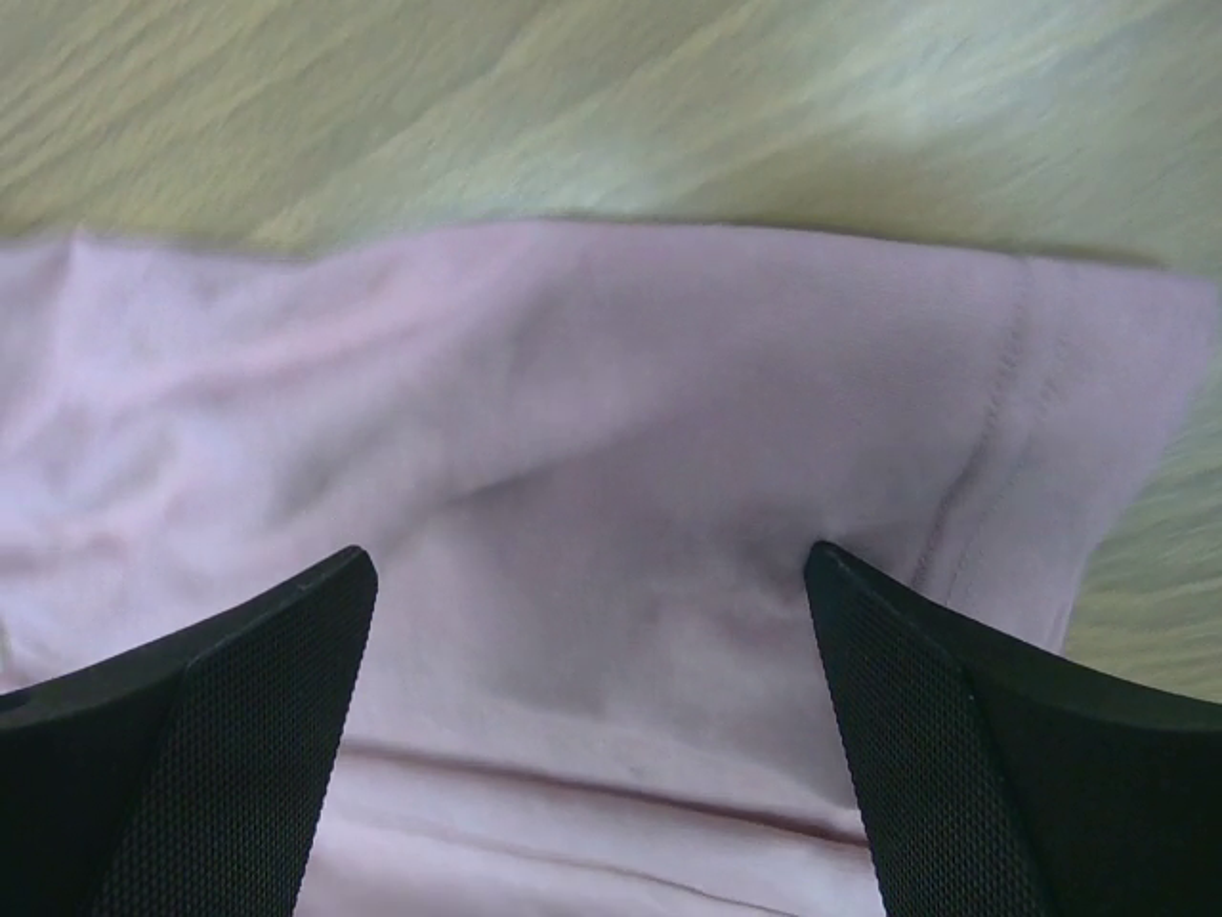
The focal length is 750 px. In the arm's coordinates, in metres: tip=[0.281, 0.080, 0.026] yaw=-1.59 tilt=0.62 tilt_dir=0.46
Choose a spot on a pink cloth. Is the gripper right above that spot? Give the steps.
Pink cloth: at (587, 438)
Going straight down, the gripper lands at: (609, 532)
Gap right in the image ≈ -0.004 m
Gap up in the image ≈ 0.021 m
Image right, in the arm's axes = (cos(yaw), sin(yaw)) = (cos(-1.59), sin(-1.59)) = (-0.019, -1.000)
Image up, in the arm's axes = (-sin(yaw), cos(yaw)) = (1.000, -0.019)
Move = gap right × image right + gap up × image up = -0.004 × (-0.019, -1.000) + 0.021 × (1.000, -0.019) = (0.021, 0.004) m
Target = tip + move = (0.281, 0.080) + (0.021, 0.004) = (0.302, 0.084) m
Distance to move = √(0.021² + 0.004²) = 0.021 m
Lined up (within 0.02 m)? 0.021 ≥ 0.02, so no
